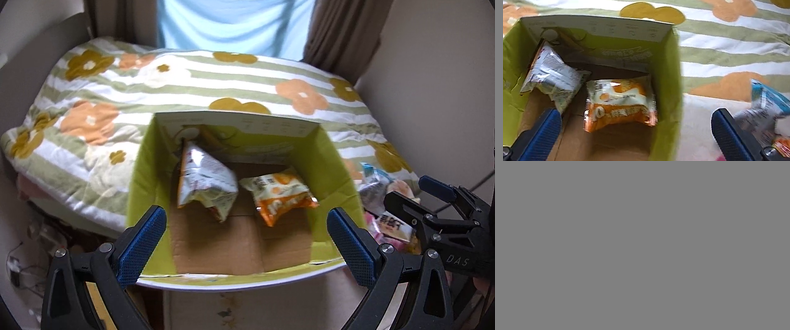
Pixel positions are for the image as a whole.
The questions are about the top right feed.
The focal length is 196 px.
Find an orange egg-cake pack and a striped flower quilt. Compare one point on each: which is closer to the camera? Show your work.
Orange egg-cake pack: at (621, 102), depth ≈ 28.8 cm
Striped flower quilt: at (698, 18), depth ≈ 74.0 cm
Comparison: 28.8 < 74.0
Closer to the camera: orange egg-cake pack
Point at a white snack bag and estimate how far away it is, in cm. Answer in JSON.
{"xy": [552, 75], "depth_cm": 31.4}
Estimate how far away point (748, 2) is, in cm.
78.0
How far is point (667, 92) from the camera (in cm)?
27.0
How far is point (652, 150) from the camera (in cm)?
28.7
